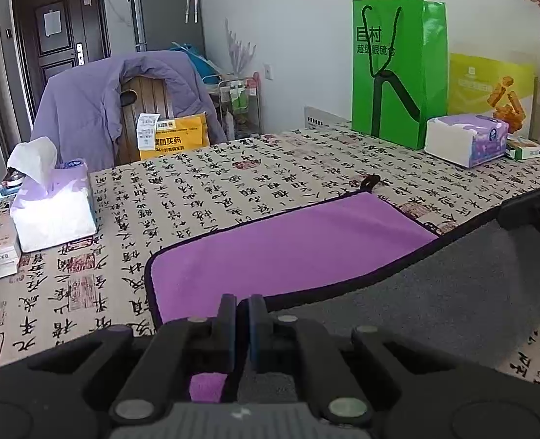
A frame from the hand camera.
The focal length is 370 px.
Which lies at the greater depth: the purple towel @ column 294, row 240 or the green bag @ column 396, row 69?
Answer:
The green bag
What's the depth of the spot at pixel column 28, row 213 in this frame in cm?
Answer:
34.4cm
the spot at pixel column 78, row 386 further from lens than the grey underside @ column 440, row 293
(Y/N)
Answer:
N
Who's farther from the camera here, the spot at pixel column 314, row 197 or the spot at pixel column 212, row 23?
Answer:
The spot at pixel column 212, row 23
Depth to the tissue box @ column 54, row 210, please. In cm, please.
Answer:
35.9cm
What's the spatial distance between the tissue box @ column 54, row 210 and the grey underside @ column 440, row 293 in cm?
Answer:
38.2cm
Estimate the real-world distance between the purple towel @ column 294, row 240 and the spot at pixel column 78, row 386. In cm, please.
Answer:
31.2cm
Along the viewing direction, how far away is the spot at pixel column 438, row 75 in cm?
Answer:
55.7cm
